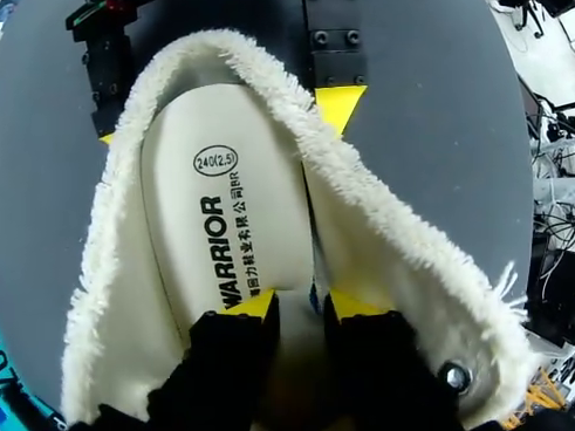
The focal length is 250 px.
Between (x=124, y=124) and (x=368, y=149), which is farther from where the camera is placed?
(x=368, y=149)

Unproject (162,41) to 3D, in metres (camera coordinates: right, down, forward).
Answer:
(-0.078, -0.103, 0.108)

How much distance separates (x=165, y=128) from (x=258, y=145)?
37mm

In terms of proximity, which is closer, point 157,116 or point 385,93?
point 157,116

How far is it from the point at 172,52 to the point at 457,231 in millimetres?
166

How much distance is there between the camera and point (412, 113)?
0.377 ft

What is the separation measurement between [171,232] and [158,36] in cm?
12.0

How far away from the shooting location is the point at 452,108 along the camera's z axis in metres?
0.115

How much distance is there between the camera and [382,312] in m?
0.075

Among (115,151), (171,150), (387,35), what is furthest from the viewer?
(387,35)

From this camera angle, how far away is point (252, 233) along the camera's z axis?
0.096 metres

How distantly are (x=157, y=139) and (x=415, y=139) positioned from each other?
12.4cm

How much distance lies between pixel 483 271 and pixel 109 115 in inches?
8.91

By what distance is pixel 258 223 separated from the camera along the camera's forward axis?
9.4 cm

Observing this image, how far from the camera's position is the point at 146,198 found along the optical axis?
91mm

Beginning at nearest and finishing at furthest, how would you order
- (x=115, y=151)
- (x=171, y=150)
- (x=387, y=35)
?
(x=115, y=151)
(x=171, y=150)
(x=387, y=35)

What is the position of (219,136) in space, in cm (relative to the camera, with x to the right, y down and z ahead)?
(-2.5, -2.9, 8.6)

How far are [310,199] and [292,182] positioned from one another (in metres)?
0.011

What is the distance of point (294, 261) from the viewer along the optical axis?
4.02 inches

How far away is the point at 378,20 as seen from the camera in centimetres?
10.9

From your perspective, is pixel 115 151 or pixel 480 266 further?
pixel 480 266

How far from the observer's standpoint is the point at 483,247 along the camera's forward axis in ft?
0.404

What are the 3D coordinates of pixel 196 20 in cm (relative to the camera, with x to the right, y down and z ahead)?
(-5.8, -11.5, 10.7)
